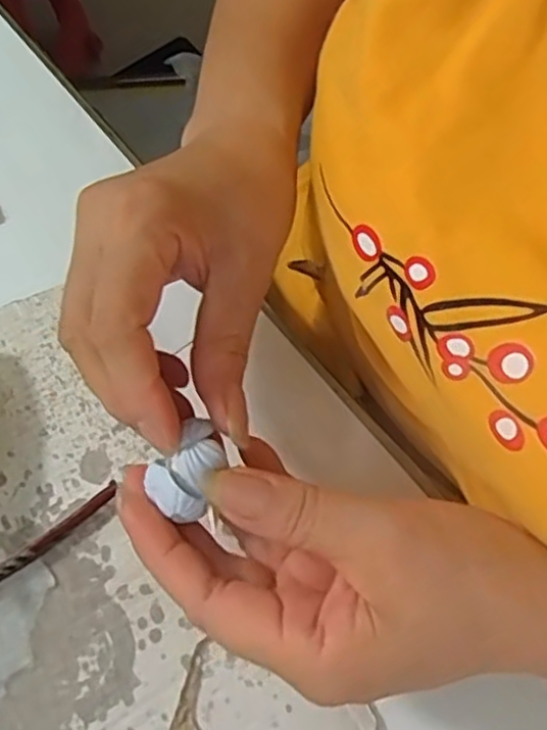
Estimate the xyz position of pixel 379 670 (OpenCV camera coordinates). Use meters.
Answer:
(0.029, 0.085, 0.210)

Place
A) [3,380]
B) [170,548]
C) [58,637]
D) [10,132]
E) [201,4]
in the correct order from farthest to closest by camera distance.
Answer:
[201,4] → [10,132] → [3,380] → [58,637] → [170,548]

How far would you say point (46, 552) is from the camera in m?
0.280

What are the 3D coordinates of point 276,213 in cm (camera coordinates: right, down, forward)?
(0.1, -5.3, 24.1)

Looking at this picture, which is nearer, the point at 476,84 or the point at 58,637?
the point at 476,84

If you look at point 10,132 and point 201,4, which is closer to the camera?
point 10,132

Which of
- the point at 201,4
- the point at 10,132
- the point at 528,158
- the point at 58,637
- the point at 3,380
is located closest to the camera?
the point at 528,158

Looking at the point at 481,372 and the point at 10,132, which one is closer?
the point at 481,372

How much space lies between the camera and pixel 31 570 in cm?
27.8

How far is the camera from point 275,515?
0.221 m

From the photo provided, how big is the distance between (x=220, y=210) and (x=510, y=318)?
0.095m

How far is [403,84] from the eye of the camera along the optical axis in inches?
7.98

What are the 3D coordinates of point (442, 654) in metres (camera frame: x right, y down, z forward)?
(0.047, 0.082, 0.212)

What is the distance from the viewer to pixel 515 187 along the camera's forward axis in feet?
0.639

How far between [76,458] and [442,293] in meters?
0.173

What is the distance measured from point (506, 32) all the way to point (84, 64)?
1.387m

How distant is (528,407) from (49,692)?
199 mm

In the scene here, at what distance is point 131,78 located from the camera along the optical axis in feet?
3.256

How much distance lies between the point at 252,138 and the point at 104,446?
145 mm

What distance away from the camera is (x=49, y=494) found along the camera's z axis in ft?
0.959

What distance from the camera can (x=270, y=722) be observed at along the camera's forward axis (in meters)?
0.268

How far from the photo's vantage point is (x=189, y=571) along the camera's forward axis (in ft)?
0.724
